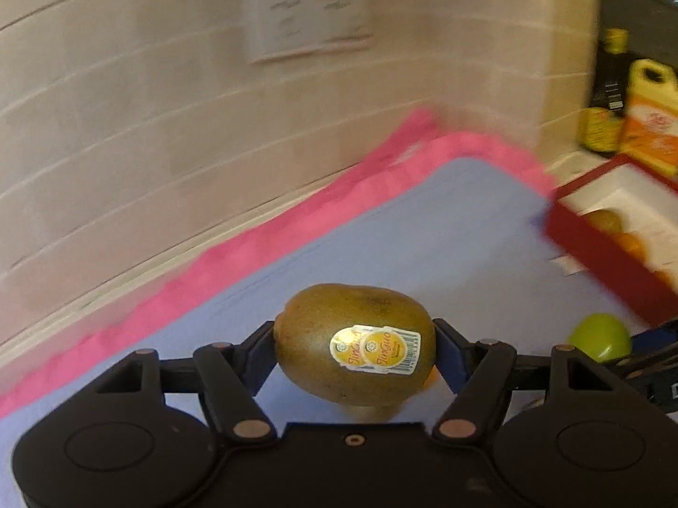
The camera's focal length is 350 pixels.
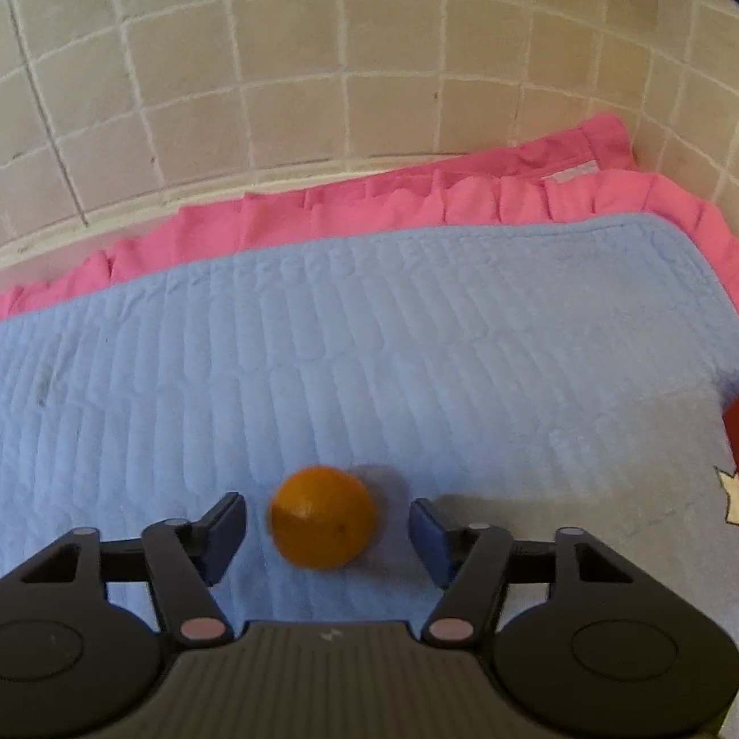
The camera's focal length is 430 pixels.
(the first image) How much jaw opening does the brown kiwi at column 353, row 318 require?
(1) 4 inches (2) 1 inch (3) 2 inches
3
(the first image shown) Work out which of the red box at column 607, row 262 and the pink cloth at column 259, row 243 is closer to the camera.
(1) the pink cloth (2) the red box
2
